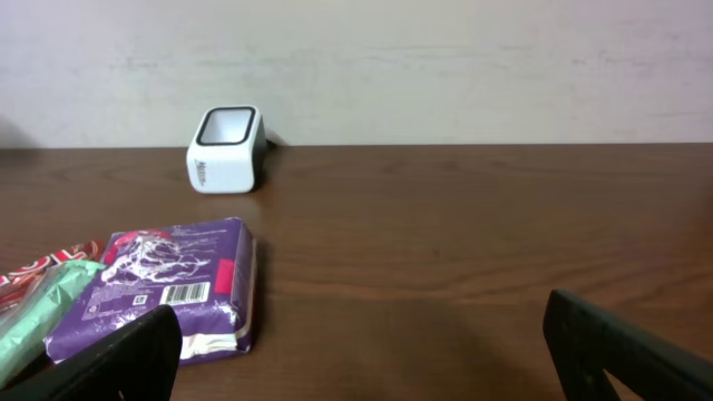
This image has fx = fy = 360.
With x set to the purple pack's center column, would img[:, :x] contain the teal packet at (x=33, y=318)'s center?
yes
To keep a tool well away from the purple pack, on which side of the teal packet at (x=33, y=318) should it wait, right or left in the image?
left
